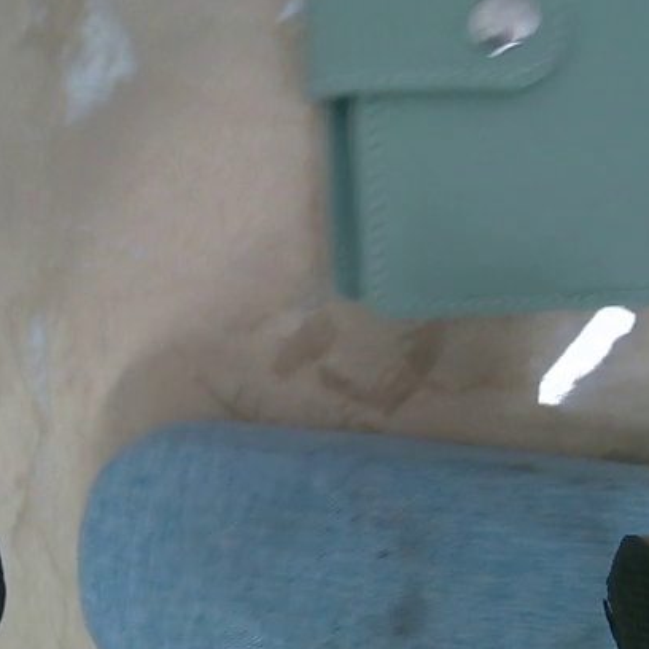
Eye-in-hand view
1. Once the photo is flipped top to bottom, which side of the frame holds the small green snap-closure wallet at (x=524, y=153), left or right?
1: left
2: right
2
2. If the camera swivels sideways, in which direction, right or left, is the small green snap-closure wallet at (x=524, y=153) lost before it is ever centred?
1: left
2: right
1
